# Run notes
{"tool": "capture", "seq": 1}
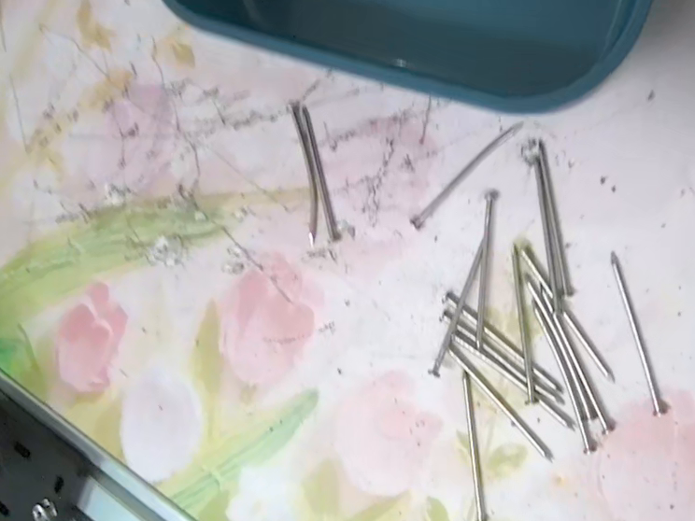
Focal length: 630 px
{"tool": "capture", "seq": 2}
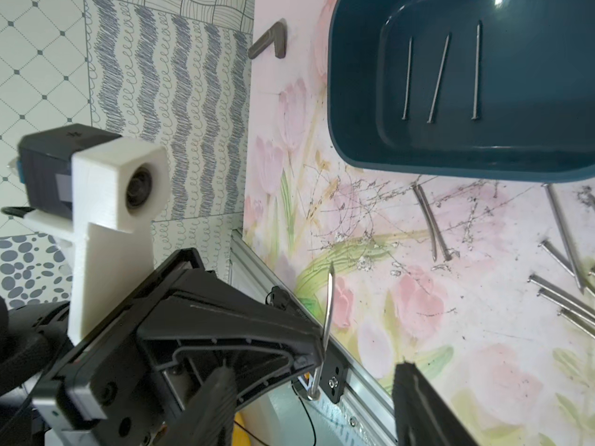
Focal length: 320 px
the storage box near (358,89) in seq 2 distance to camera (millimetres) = 325
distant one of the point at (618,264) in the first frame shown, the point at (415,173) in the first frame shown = point at (415,173) in the first frame shown
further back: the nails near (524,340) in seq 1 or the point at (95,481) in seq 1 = point at (95,481) in seq 1
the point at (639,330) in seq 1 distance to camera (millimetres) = 285
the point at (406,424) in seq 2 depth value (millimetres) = 87
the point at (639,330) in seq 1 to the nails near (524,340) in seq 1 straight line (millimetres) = 56
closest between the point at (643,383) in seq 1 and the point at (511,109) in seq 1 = point at (511,109) in seq 1
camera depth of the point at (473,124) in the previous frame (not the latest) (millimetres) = 320
